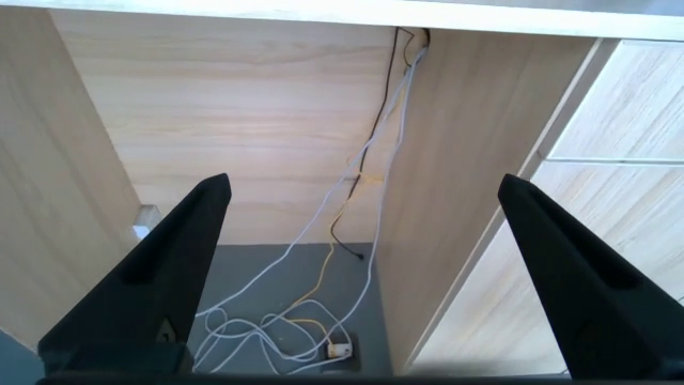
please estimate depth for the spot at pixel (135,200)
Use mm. It's 951 mm away.
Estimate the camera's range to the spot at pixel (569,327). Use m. Close to 0.091 m.
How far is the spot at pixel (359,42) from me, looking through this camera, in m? I'd say 0.718 m.
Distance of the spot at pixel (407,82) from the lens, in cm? Its depth is about 75.8 cm.
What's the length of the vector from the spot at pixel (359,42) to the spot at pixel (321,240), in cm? roughly 66.0 cm
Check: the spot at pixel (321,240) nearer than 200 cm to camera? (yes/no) yes
